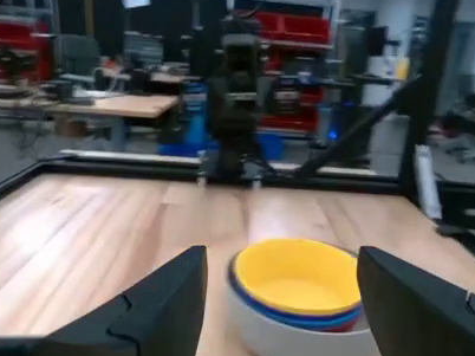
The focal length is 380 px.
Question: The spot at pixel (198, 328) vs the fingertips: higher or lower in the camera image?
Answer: Lower

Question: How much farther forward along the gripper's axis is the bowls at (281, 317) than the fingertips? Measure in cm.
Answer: Approximately 15.1 centimetres

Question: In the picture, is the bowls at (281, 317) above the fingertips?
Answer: No

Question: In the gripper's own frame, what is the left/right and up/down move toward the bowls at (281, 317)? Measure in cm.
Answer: Right 1.4 centimetres / down 13.1 centimetres

